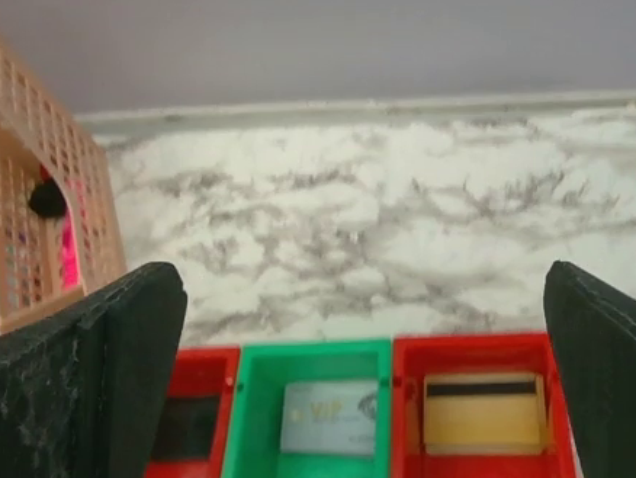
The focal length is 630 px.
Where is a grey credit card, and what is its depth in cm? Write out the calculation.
Position in the image: (330, 406)
Edge pixels: (327, 452), (330, 381)
Apparent span = √((330 − 327)² + (452 − 381)²) = 71 px
Actual span ≈ 5.5 cm
Distance = focal length × actual span / apparent span = 630 × 5.5 / 71 = 48.8 cm
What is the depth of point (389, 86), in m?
0.696
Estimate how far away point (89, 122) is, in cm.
79.2
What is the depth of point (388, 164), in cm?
66.2
